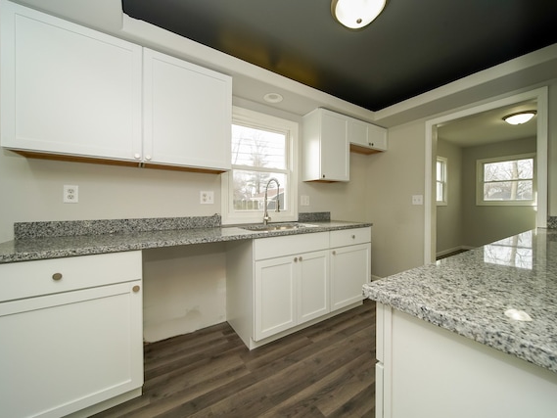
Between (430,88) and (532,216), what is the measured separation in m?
4.08

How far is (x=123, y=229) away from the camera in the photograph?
5.31ft

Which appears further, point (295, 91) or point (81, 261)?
point (295, 91)

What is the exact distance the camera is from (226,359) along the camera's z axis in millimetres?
1589

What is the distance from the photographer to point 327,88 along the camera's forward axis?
2.36 metres

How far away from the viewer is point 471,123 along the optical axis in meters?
3.54

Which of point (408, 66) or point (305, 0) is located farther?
point (408, 66)

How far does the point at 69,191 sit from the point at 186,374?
1434mm

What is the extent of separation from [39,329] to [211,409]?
929 mm

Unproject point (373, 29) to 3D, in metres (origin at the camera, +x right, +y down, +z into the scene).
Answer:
(0.68, -1.28, 1.56)

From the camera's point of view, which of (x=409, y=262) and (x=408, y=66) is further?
(x=409, y=262)

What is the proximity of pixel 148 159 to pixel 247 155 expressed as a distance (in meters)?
0.96

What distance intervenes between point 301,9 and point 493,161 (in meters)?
5.57

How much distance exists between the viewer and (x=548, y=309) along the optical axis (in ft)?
1.30

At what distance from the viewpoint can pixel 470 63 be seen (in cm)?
190

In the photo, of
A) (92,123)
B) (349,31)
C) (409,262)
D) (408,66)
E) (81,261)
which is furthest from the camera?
(409,262)

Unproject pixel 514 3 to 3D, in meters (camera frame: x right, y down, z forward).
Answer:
(1.46, -1.27, 1.33)

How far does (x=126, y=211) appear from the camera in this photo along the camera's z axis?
1.65 metres

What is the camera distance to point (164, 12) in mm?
1466

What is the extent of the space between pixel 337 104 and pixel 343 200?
1.20 metres

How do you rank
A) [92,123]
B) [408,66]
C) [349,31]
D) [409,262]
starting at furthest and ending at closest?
[409,262], [408,66], [349,31], [92,123]

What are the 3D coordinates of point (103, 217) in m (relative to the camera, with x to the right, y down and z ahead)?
(-1.23, 0.06, 1.57)

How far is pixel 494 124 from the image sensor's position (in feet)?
11.8
